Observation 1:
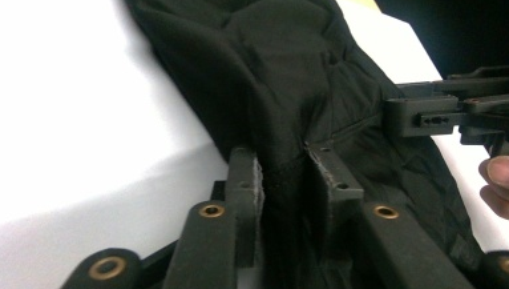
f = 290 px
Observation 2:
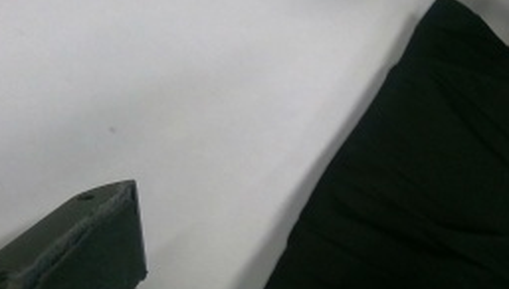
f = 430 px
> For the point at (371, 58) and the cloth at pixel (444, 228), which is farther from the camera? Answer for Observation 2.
the point at (371, 58)
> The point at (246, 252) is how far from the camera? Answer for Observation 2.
12cm
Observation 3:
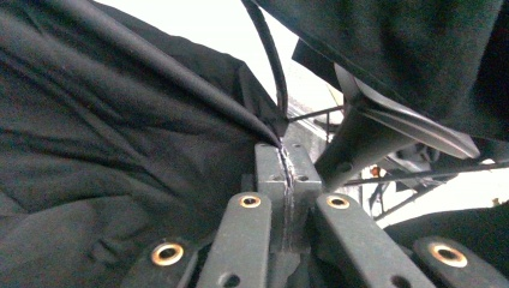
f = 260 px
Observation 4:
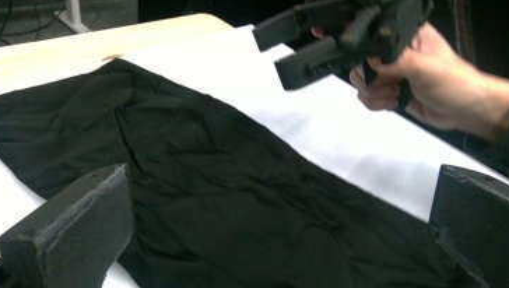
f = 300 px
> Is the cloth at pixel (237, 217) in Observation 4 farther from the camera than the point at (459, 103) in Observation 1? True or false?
true
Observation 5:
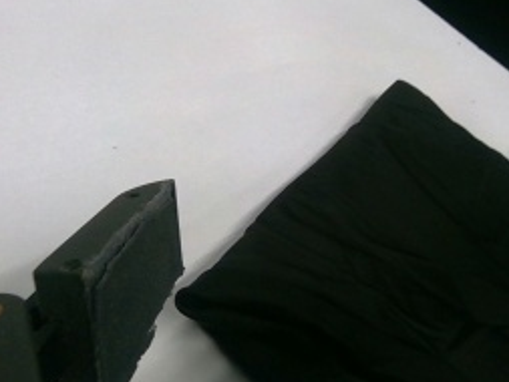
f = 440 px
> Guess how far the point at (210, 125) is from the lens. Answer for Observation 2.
14cm
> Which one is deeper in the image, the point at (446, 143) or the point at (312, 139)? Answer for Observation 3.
the point at (312, 139)
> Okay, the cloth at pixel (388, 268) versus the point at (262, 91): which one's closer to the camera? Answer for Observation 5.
the cloth at pixel (388, 268)
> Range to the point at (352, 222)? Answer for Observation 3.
7cm
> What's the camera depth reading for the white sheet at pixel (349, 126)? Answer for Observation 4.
39cm
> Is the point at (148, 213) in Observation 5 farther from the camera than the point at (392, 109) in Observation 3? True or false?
false
